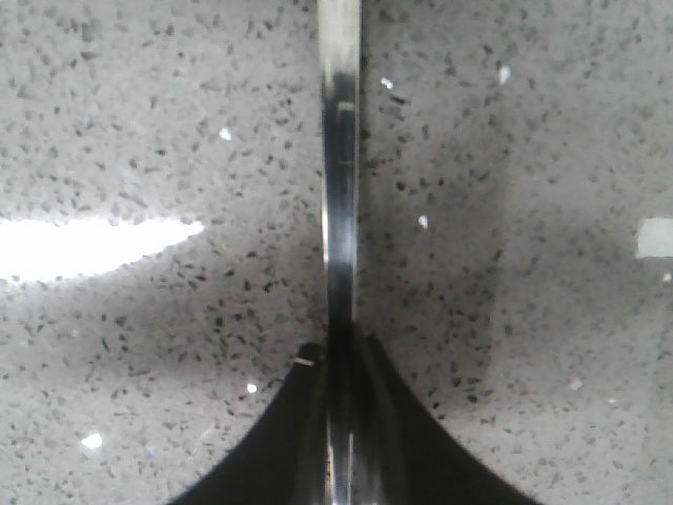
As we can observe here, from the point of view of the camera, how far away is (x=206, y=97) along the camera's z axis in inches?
4.34

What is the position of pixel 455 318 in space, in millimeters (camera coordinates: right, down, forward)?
(31, 20, 131)

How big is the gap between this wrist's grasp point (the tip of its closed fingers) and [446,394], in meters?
0.034

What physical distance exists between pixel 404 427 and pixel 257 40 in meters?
0.081

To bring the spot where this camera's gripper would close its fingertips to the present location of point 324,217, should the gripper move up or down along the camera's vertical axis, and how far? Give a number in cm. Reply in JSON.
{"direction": "up", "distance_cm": 3.7}

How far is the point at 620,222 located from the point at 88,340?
0.132m

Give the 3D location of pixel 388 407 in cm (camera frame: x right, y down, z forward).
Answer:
(0.9, 2.7, 8.4)

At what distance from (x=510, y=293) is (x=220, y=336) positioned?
0.073 meters

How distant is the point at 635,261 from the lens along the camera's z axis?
5.29 inches

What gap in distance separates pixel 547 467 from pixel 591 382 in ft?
0.091

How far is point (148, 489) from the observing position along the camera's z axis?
131 millimetres

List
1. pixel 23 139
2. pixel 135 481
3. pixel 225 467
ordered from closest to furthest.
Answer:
pixel 225 467, pixel 23 139, pixel 135 481

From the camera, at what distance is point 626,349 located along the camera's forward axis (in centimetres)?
14.1

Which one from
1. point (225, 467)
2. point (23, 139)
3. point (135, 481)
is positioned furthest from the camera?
point (135, 481)

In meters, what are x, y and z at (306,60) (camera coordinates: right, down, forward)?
(-0.006, -0.038, 0.111)

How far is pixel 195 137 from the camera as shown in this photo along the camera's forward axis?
11.2 centimetres

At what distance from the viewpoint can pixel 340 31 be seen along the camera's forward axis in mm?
110

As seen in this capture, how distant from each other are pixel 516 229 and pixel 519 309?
0.021 metres

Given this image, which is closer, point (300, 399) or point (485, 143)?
point (300, 399)

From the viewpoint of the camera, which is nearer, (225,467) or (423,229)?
(225,467)

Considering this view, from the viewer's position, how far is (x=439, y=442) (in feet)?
0.242

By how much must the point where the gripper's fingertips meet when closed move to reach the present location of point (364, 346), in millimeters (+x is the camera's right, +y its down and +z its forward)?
(4, -10, -8)

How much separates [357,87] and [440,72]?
0.019 metres

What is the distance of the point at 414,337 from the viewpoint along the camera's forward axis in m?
0.131

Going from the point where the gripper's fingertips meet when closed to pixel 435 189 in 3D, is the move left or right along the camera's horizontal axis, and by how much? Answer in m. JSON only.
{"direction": "right", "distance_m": 0.021}

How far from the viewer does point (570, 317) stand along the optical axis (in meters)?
0.136
